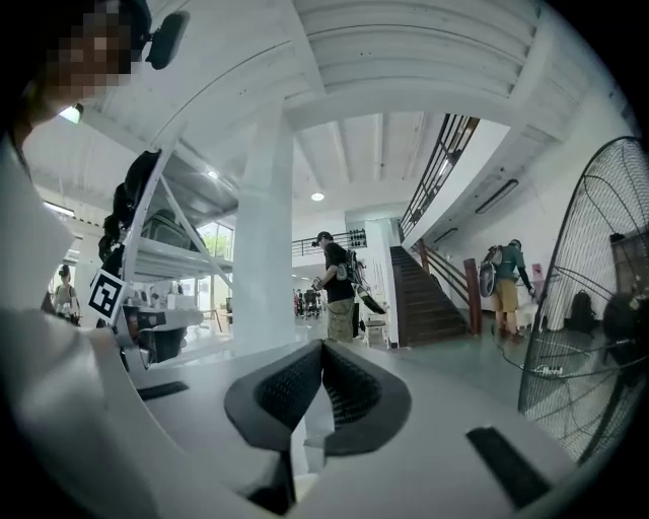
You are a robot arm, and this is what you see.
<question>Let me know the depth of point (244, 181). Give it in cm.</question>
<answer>About 77.2 cm</answer>
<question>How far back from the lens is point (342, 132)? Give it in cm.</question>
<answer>About 434.4 cm</answer>
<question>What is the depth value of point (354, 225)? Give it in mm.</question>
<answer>About 7302 mm</answer>
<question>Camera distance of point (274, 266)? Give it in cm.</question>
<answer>About 69.2 cm</answer>
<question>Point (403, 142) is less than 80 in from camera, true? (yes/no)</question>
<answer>No</answer>
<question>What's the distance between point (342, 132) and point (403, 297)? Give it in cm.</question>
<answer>About 549.1 cm</answer>
